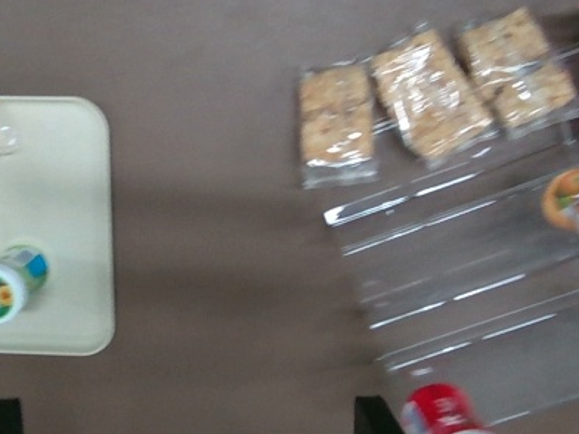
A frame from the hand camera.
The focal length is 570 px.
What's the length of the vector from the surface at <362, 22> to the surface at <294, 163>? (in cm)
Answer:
~14.4 cm.
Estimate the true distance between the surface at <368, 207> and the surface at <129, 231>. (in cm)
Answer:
~24.0 cm.
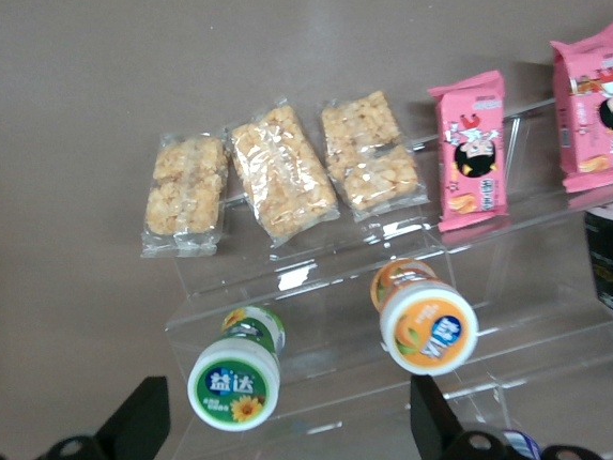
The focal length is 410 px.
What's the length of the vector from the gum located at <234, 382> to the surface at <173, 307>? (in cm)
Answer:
~19.9 cm.
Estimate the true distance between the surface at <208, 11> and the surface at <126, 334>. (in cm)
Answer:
~32.5 cm.
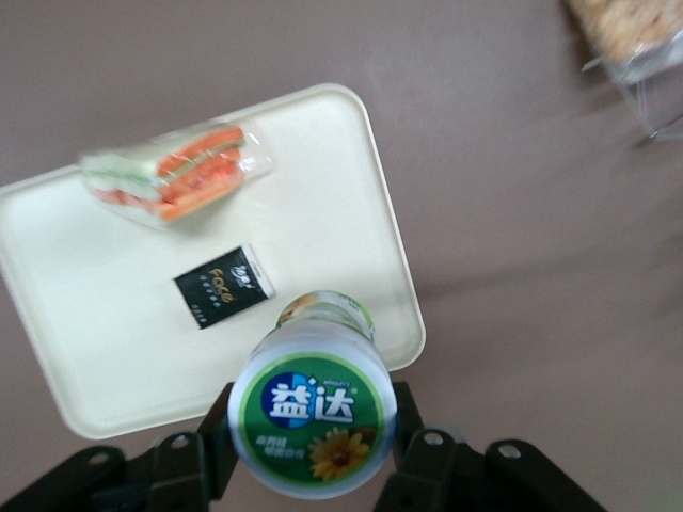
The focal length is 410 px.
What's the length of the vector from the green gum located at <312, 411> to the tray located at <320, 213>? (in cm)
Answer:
~26.8 cm.
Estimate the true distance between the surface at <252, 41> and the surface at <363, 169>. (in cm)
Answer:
~14.9 cm.
